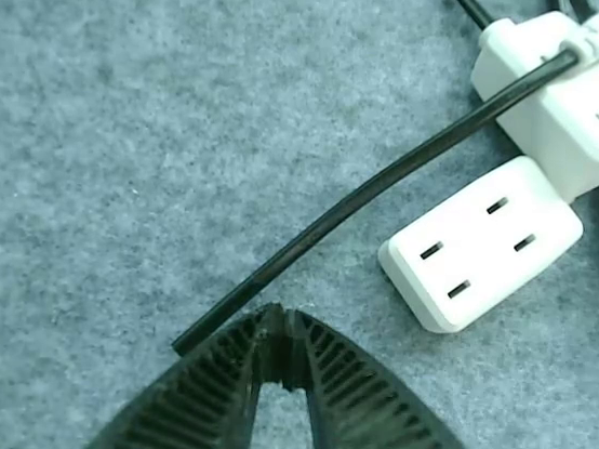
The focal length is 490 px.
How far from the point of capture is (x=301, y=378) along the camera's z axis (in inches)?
4.33

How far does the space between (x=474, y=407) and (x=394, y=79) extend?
0.10 metres

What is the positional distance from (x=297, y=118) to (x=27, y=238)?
0.08 meters

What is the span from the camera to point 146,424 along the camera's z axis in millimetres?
83

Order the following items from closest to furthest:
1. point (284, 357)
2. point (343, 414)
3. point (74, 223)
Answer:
1. point (343, 414)
2. point (284, 357)
3. point (74, 223)

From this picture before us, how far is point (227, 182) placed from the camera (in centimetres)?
13.9

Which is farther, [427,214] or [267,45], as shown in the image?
[267,45]

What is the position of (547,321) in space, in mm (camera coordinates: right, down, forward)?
(70, 28, 135)

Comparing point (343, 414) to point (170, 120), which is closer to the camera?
point (343, 414)

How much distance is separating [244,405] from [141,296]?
0.180 ft

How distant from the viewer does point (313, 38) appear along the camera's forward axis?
14.7 cm

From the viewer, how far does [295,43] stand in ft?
0.48

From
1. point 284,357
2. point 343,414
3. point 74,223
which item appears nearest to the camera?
point 343,414

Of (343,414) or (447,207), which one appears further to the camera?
(447,207)

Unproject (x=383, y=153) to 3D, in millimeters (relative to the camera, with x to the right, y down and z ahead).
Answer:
(25, -21, 142)

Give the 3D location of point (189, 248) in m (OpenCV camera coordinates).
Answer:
(-0.030, 0.007, 0.136)

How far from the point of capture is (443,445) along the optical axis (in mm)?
79

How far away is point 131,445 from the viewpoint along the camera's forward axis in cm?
7.9

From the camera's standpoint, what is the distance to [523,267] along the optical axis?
11.9 centimetres

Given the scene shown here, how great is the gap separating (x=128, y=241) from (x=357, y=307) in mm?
65

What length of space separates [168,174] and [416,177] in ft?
0.23

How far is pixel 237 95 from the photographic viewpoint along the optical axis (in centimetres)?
14.3
